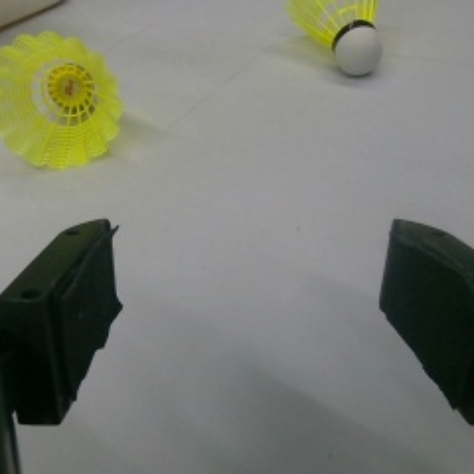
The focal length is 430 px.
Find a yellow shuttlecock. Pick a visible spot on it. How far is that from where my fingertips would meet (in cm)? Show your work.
Where the fingertips would meet: pixel (248, 261), depth ~ 11.2 cm
Yellow shuttlecock: pixel (50, 99), depth ~ 24.4 cm
Forward = object depth - fingertip depth = 24.4 - 11.2 = 13.2 cm
Right of the fingertips ~ -10.2 cm
Down from the fingertips ~ -8.4 cm
Total distance = sqrt(forward**2 + right**2 + down**2) = sqrt(13.2**2 + (-10.2)**2 + (-8.4)**2) = 18.7 cm
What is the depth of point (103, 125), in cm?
22.5
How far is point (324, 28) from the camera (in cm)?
26.4
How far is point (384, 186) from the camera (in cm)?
18.6
